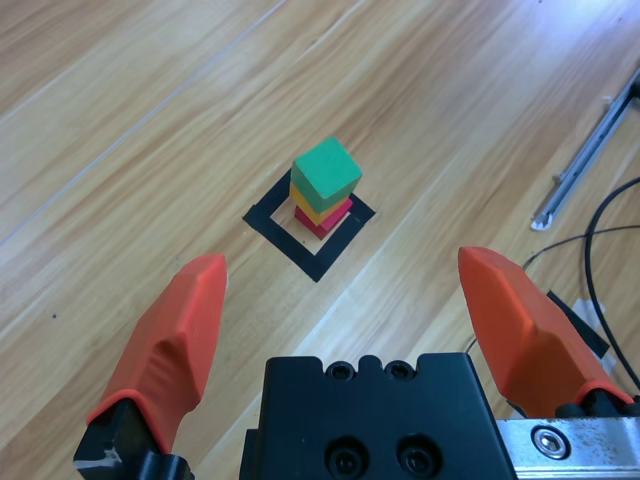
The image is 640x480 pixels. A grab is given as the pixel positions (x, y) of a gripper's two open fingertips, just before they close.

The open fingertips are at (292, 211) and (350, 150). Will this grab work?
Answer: Yes

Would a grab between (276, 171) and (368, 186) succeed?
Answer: Yes

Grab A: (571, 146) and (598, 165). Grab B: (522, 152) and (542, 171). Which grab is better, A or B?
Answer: A

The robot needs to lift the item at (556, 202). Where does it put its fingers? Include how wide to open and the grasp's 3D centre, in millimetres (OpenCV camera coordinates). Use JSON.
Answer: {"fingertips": [[564, 156], [589, 177]], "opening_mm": 40, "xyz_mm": [315, -93, 475]}

